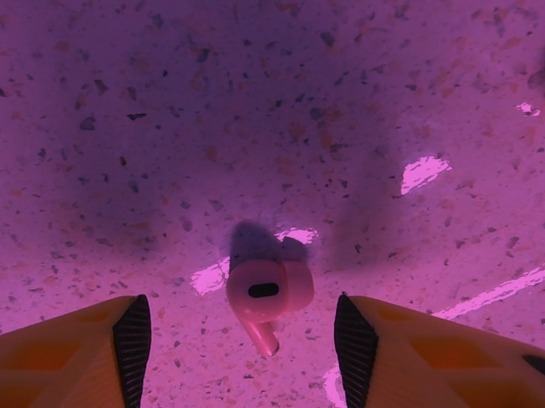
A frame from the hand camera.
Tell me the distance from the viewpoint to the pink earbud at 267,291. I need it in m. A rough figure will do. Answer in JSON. {"estimate_m": 0.09}
